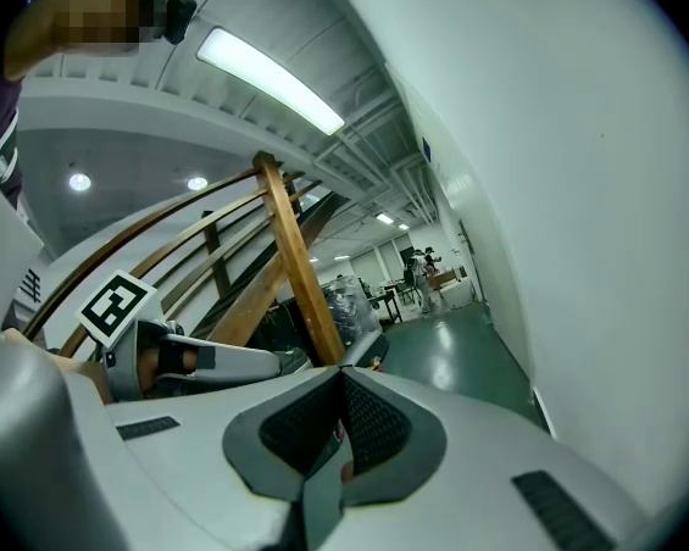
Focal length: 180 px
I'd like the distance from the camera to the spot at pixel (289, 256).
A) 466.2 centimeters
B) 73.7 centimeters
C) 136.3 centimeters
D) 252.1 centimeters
C
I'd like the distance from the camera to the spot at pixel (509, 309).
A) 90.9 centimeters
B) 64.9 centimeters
A
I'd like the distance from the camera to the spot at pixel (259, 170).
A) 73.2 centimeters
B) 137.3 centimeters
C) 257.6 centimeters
B
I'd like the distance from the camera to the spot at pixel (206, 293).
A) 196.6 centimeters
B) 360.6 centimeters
A
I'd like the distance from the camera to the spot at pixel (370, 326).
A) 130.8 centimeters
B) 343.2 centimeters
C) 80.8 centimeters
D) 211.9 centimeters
D
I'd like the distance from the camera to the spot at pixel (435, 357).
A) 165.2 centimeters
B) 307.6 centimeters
A
